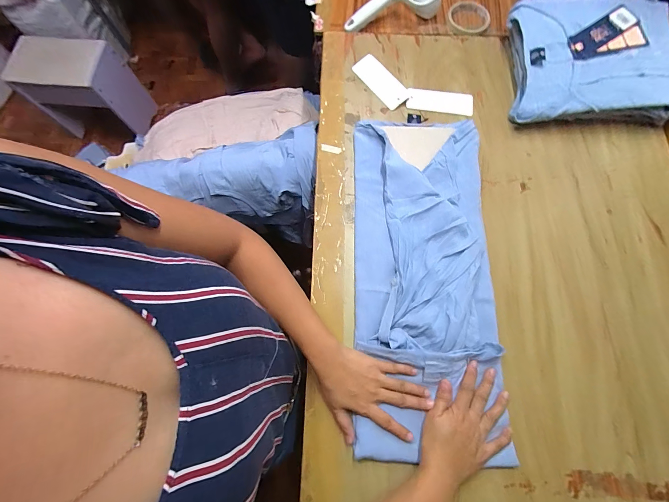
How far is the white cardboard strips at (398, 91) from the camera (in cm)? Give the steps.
Endpoints: (351, 67), (472, 116)
Physical size ≈ 23.8 cm
Size in pixels = √((472 - 351)² + (116 - 67)²) = 131 px
Focal length ≈ 290 px
Distance from the camera = focal length · physical size / size in pixels = 290 · 23.8 / 131 = 52.7 cm
